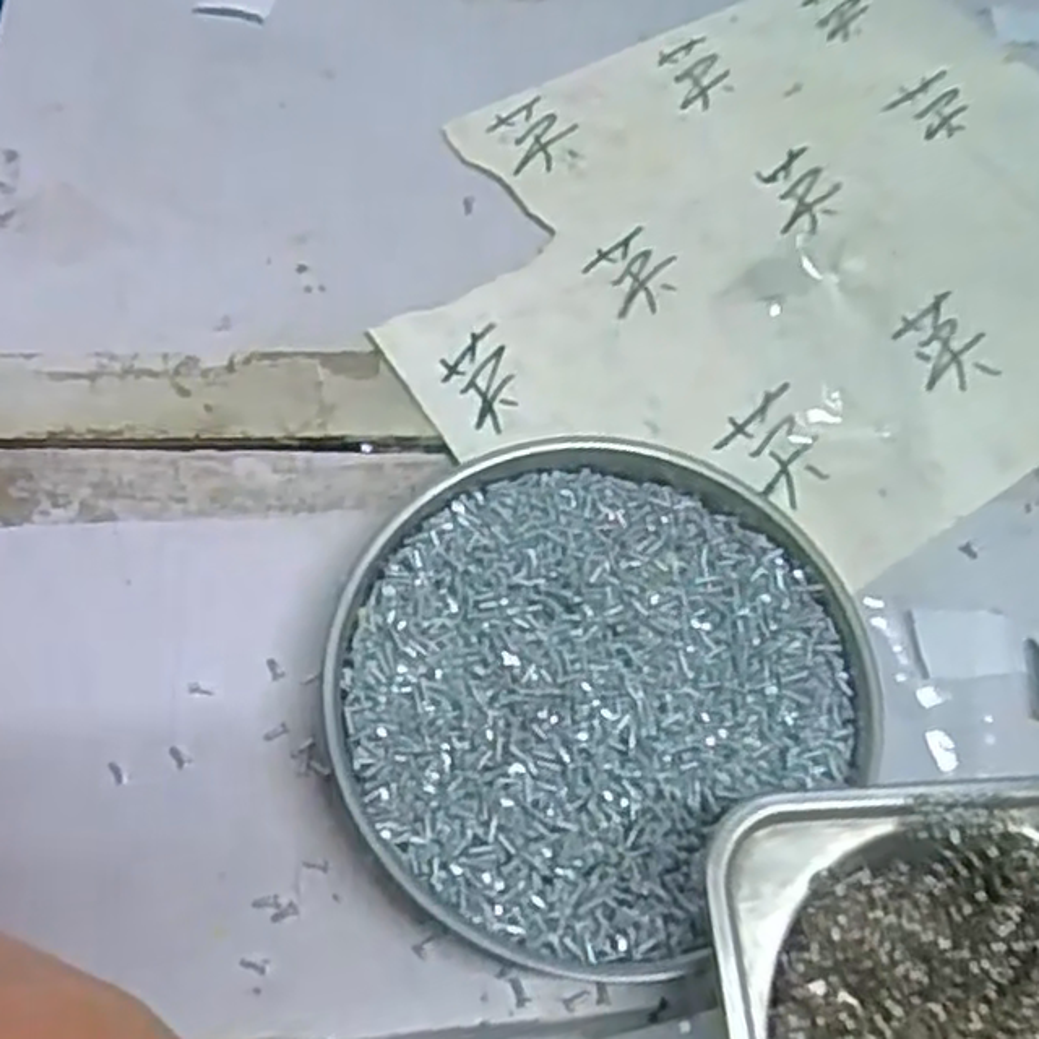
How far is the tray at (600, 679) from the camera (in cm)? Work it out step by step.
Endpoints: (322, 710), (882, 710)
Actual size ≈ 14.7 cm
Apparent size = 882 - 322 = 560 px
Focal length ≈ 1110 px
Depth = focal length × actual size / apparent size = 1110 × 14.7 / 560 = 29.1 cm
